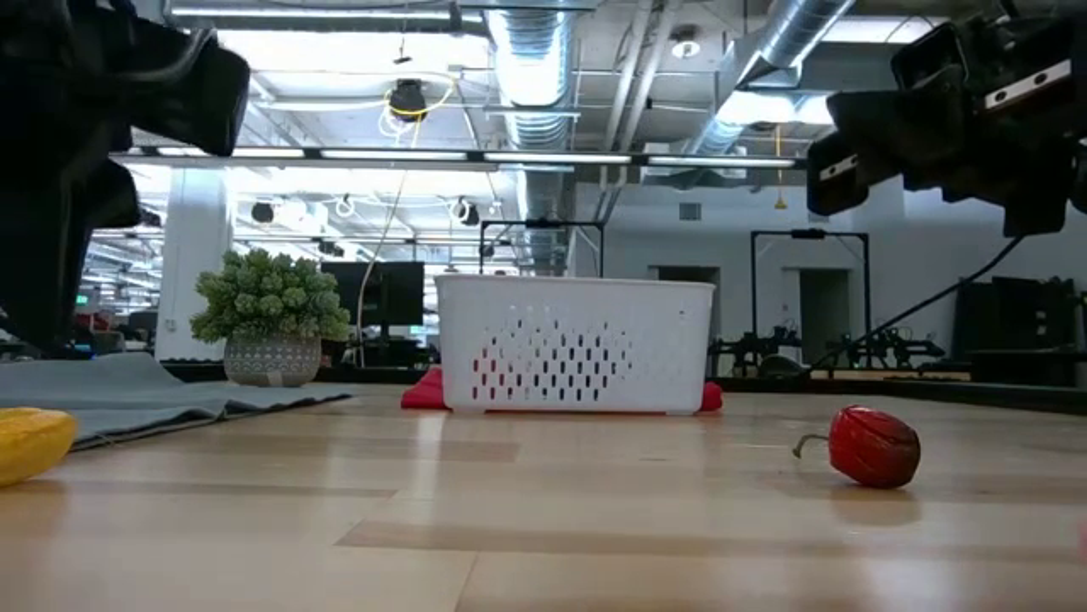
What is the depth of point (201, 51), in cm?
24.4
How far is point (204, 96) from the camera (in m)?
0.241
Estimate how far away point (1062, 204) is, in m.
0.404
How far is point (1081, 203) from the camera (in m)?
0.413
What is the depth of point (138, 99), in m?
0.246
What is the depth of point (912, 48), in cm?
40.2
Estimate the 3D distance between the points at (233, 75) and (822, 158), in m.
0.431
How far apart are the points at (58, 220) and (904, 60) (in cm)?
51.1
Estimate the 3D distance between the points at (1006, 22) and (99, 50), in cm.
50.2
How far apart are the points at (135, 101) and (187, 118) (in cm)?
2.0
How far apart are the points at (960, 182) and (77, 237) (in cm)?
51.2
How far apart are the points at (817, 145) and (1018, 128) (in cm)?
12.5
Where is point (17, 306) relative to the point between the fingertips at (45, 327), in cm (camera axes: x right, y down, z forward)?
0.3, -0.8, -1.4
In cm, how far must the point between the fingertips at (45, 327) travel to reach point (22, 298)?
1.8
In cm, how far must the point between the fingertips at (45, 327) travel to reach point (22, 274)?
2.5
